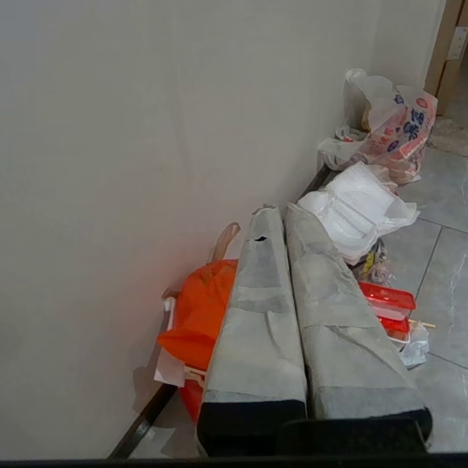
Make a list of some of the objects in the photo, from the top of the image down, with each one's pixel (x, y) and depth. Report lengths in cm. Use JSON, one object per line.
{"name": "white printed plastic bag", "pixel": [401, 119], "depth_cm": 116.9}
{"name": "red plastic container", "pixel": [392, 308], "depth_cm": 88.3}
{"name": "orange plastic bag", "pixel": [199, 311], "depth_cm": 61.4}

